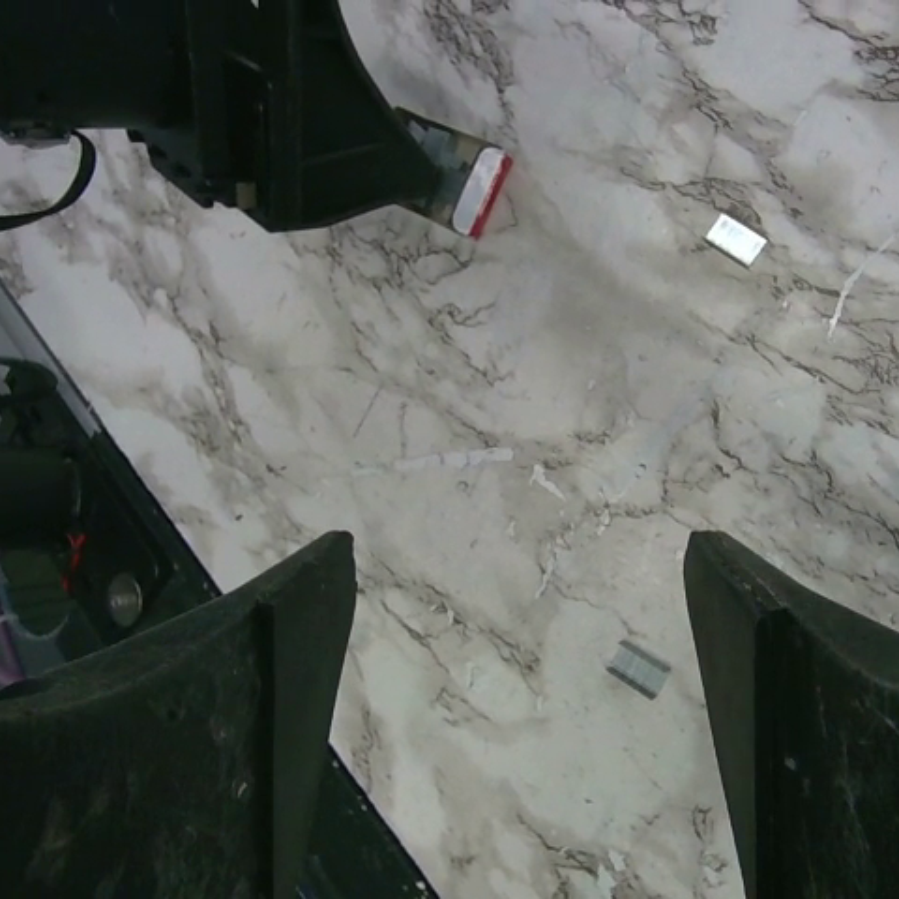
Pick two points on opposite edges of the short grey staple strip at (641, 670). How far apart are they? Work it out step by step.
True span ≈ 2.1 cm
Endpoints: (616, 654), (663, 685)
Apparent span = √((663 - 616)² + (685 - 654)²) = 56 px
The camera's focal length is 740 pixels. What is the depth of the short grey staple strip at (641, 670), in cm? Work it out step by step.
Depth = focal length · true span / apparent span = 740 · 2.1 / 56 = 27.8 cm
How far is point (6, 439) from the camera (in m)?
0.476
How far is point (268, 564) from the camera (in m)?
0.380
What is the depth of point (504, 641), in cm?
31.5
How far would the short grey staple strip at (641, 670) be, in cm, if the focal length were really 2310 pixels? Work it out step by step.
Depth = focal length · true span / apparent span = 2310 · 2.1 / 56 = 86.6 cm
